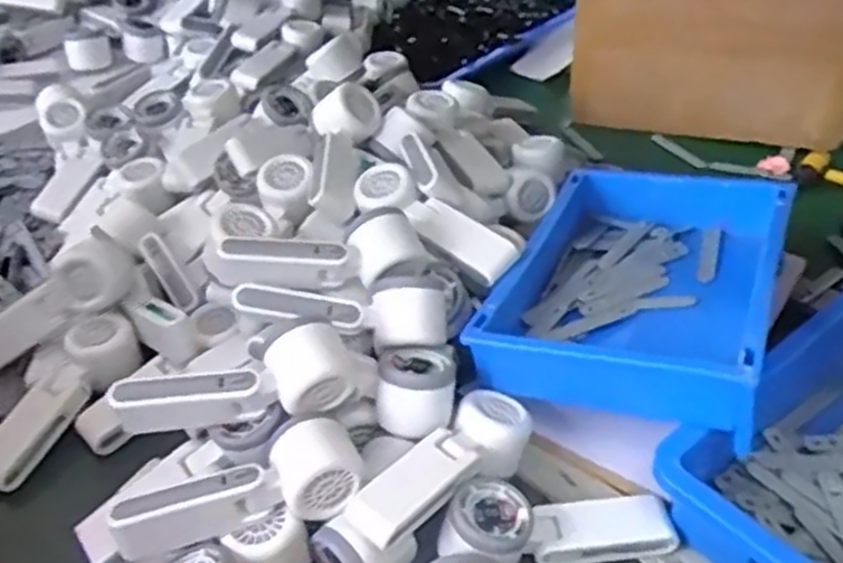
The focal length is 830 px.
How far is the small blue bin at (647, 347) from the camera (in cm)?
72.4
